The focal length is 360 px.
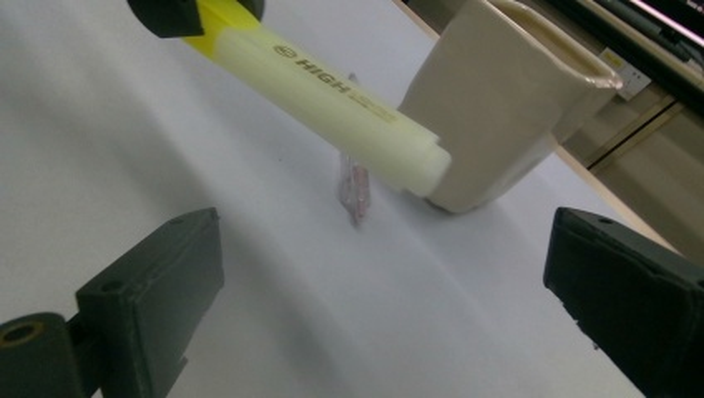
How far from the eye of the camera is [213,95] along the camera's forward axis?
213 mm

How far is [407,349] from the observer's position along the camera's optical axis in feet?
0.53

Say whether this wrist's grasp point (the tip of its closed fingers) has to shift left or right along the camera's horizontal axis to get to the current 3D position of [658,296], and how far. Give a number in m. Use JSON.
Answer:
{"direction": "right", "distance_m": 0.046}

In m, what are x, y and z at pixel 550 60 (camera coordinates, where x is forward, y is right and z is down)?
(0.158, 0.088, -0.061)

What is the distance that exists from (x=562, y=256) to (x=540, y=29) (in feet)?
0.62

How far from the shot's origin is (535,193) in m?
0.30

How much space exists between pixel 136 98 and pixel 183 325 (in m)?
0.16

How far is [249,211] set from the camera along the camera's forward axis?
17.2 centimetres

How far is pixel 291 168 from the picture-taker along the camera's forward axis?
0.20m

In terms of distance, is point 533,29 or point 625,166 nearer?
point 533,29

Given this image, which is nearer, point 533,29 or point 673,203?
point 533,29

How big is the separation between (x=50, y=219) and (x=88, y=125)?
0.176 feet

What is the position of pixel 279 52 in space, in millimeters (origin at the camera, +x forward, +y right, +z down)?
(114, -23, -46)

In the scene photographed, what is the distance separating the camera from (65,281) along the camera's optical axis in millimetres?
123

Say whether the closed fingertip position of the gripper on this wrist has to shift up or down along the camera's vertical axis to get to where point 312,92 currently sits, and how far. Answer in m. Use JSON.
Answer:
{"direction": "up", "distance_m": 0.038}

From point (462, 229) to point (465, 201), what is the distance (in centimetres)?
2.2

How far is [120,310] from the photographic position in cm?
5.5

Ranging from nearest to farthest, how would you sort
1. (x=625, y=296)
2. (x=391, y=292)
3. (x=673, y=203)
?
(x=625, y=296) → (x=391, y=292) → (x=673, y=203)

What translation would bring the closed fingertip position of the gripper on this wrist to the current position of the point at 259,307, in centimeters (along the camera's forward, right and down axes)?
(3.3, -4.6, 3.7)

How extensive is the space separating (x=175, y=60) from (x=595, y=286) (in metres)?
0.24

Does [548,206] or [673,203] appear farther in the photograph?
[673,203]

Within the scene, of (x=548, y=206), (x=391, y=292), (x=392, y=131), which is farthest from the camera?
(x=548, y=206)

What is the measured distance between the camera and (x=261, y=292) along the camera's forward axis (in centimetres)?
14.9

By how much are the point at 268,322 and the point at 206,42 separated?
0.10 m

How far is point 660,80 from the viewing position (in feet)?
2.71

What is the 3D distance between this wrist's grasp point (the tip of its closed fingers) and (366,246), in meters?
0.08

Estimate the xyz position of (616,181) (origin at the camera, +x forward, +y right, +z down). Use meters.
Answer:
(1.268, 0.940, -0.060)
